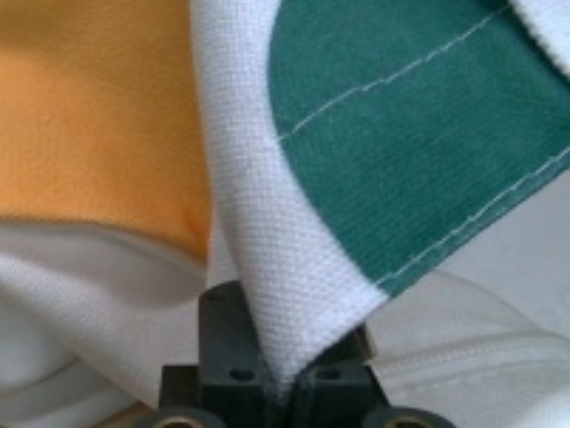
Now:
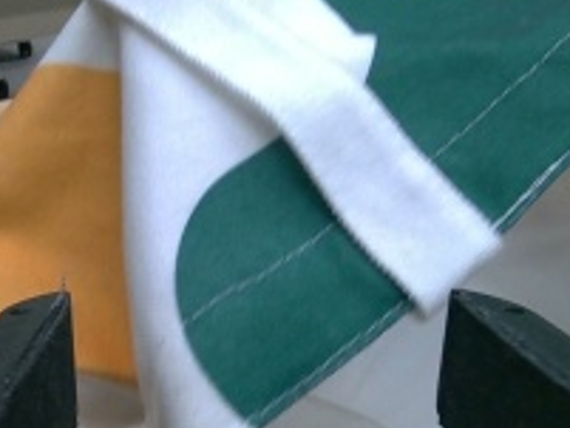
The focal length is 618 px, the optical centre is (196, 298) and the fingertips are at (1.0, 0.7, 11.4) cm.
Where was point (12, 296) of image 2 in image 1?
[31, 129]
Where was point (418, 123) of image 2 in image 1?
out of view
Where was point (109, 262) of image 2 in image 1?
[152, 93]
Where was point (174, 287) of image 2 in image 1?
[267, 86]
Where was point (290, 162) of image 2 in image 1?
out of view
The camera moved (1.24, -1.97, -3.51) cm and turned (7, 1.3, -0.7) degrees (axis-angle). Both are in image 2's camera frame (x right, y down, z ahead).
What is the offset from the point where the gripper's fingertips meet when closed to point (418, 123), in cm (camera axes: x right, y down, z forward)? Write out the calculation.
In image 1: out of view, so can't triangulate
Depth ≈ 14.2 cm
Right of the camera = (x - centre x) × depth / focal length = (418 - 196) × 14.2 / 618 = 5.1 cm
Down from the camera = (y - centre y) × depth / focal length = (123 - 298) × 14.2 / 618 = -4.0 cm
Offset = (right, down, depth) - fingertips = (5.1, -4.0, 14.2) - (1.0, 0.7, 11.4) = (4.1, -4.7, 2.8) cm
Would closing now pinch that exact spot? no
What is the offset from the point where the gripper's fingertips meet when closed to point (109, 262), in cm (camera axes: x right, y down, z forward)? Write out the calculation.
In image 1: (152, 93)
Lens distortion: small
With the camera's turn undone = (152, 93) rotated by (-7, -1.3, 0.7) degrees = (141, 173)
Parallax in y = 173 - 262 = -89 px
Pixels from centre = 173 - 298 = -125 px
Depth = (focal length × move down - pixels from centre × move ahead) / parallax = (618 × (-1.97) - (-125) × (-3.51)) / (-89) = (-1217.46 - 438.75) / (-89) = -1656.21 / (-89) = 18.6 cm
Right of the camera = (x - centre x) × depth / focal length = (109 - 196) × 18.6 / 618 = -2.6 cm
Down from the camera = (y - centre y) × depth / focal length = (262 - 298) × 18.6 / 618 = -1.1 cm
Offset = (right, down, depth) - fingertips = (-2.6, -1.1, 18.6) - (1.0, 0.7, 11.4) = (-3.6, -1.8, 7.2) cm
Would closing now pinch that exact spot? no
